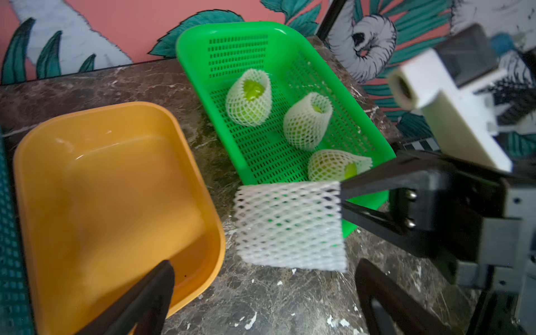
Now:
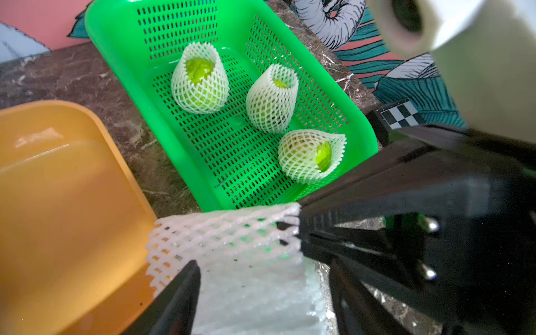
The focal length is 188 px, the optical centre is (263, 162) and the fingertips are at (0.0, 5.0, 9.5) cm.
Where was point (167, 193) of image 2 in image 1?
[212, 188]
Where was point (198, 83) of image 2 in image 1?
[251, 100]
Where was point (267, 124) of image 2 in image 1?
[301, 142]
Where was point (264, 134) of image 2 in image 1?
[295, 150]
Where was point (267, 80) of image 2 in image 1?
[306, 105]
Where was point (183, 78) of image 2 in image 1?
[240, 95]
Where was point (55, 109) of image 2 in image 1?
[144, 109]
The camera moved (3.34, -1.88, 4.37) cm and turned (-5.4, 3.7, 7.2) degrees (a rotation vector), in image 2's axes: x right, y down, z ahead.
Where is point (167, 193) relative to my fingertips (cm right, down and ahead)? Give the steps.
In image 1: (212, 188)
Lens distortion: small
Corrected for the turn = (212, 188) rotated by (5.4, -3.7, -7.2) degrees = (202, 177)
Parallax in x = 202 - 167 = 35 px
Pixels from centre = 202 - 263 = -61 px
Depth = (focal length * move right - pixels from centre * move ahead) / parallax = (188 * 3.34 - (-61) * 4.37) / 35 = (627.92 - (-266.57)) / 35 = 894.49 / 35 = 25.6 cm
Right of the camera ≈ -13.1 cm
Down from the camera ≈ 3.9 cm
From the fingertips = (right, down, depth) - fingertips = (-13.1, 3.9, 25.6) - (0.0, 5.0, 9.5) = (-13.1, -1.1, 16.1) cm
Between the fingers? no
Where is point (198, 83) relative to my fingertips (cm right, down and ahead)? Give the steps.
In image 1: (251, 100)
Lens distortion: small
Corrected for the turn = (251, 100) rotated by (5.4, -3.7, -7.2) degrees = (229, 82)
Parallax in x = 229 - 198 = 31 px
Pixels from centre = 229 - 263 = -34 px
Depth = (focal length * move right - pixels from centre * move ahead) / parallax = (188 * 3.34 - (-34) * 4.37) / 31 = (627.92 - (-148.58)) / 31 = 776.5 / 31 = 25.0 cm
Right of the camera ≈ -8.6 cm
Down from the camera ≈ -9.9 cm
From the fingertips = (right, down, depth) - fingertips = (-8.6, -9.9, 25.0) - (0.0, 5.0, 9.5) = (-8.6, -14.9, 15.5) cm
Between the fingers? no
